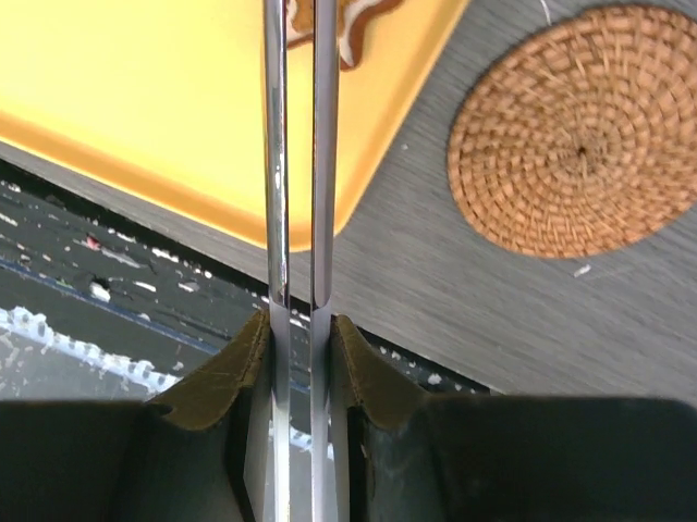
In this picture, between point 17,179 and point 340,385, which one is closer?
point 340,385

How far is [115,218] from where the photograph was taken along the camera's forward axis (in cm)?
24.8

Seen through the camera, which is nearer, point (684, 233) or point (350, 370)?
point (350, 370)

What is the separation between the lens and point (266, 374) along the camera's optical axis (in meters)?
0.119

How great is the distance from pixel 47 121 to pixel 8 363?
0.709ft

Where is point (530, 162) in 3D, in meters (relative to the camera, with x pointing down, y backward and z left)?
(-0.041, -0.205, -0.076)

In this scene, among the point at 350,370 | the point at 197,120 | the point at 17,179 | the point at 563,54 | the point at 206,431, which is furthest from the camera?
the point at 17,179

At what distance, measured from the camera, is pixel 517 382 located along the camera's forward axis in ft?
0.969

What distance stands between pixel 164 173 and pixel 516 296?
0.191 meters

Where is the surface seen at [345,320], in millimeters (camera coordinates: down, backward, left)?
(17, -137, 1)

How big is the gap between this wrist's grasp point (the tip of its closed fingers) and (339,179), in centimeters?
9.2

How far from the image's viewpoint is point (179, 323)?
0.954 feet

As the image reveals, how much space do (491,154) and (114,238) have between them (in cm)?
20.0

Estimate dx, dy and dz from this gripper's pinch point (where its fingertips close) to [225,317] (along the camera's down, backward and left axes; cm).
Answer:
(1.5, -13.6, 6.0)

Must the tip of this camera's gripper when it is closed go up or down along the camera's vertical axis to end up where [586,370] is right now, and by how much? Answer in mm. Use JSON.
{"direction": "down", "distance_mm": 44}

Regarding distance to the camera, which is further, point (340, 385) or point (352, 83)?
point (352, 83)

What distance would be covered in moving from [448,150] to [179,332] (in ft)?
0.653

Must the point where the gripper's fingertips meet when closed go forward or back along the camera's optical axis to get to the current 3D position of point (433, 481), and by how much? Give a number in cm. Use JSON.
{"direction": "back", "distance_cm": 10.1}

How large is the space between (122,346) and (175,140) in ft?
0.534

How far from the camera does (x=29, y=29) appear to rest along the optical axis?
188 millimetres

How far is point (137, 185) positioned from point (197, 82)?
0.061 meters

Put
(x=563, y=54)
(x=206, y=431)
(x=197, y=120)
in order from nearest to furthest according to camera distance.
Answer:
(x=206, y=431), (x=563, y=54), (x=197, y=120)

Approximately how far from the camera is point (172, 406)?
0.239ft

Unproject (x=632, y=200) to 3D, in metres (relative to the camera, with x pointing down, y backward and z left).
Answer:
(-0.026, -0.211, -0.121)

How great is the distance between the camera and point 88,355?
314 millimetres

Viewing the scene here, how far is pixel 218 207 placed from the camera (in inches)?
9.06

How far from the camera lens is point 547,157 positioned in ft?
0.667
